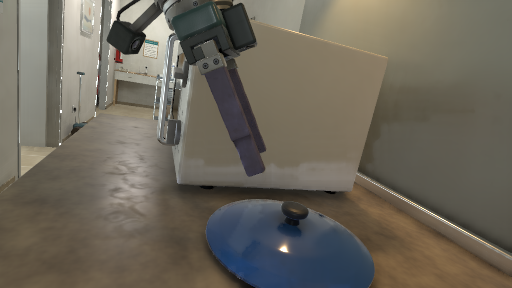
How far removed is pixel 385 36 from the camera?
59.5 cm

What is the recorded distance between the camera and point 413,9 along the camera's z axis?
0.535 meters

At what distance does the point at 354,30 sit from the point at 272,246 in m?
0.621

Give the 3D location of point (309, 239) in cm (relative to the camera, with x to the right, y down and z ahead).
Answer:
(5.8, 10.3, 29.3)

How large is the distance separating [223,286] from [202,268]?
0.095 feet

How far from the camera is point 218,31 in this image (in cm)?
22.0

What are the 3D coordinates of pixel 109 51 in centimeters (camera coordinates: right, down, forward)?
(-286.0, -180.6, 531.6)

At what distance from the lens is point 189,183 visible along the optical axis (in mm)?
405

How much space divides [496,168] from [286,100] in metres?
0.309

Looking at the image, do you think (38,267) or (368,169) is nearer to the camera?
(38,267)

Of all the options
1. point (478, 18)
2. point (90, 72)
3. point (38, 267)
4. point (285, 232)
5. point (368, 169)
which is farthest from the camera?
point (90, 72)

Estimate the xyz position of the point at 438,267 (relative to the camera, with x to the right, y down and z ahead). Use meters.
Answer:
(0.225, 0.152, 0.336)

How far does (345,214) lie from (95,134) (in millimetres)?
552

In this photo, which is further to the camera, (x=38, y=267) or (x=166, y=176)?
(x=166, y=176)

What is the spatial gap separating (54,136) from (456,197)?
354.1 centimetres

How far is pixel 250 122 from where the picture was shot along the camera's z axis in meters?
0.309

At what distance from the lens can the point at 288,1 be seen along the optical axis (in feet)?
3.637

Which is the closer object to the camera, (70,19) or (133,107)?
(70,19)

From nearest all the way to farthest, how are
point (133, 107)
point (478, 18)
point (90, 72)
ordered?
point (478, 18) < point (90, 72) < point (133, 107)

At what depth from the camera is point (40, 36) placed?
2649 millimetres

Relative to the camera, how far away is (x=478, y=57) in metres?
0.417

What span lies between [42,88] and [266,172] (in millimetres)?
3247

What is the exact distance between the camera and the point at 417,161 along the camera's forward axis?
0.495m
